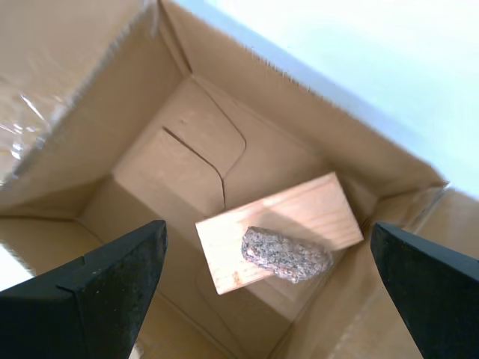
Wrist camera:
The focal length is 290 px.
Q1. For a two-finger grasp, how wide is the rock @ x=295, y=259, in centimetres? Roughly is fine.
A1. The rock @ x=295, y=259: about 3cm.

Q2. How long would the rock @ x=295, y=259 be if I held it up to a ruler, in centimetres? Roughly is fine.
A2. Probably 6cm.

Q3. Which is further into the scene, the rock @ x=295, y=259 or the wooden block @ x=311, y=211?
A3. The wooden block.

